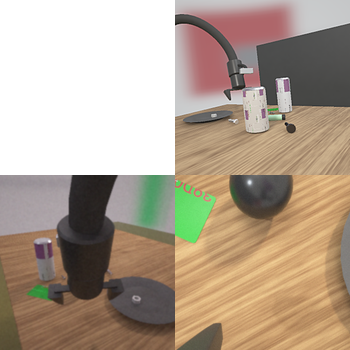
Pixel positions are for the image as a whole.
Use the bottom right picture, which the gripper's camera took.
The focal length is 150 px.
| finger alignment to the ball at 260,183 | left by 2.0 centimeters, up by 9.8 centimeters |
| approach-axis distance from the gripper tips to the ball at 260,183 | 3.7 centimeters |
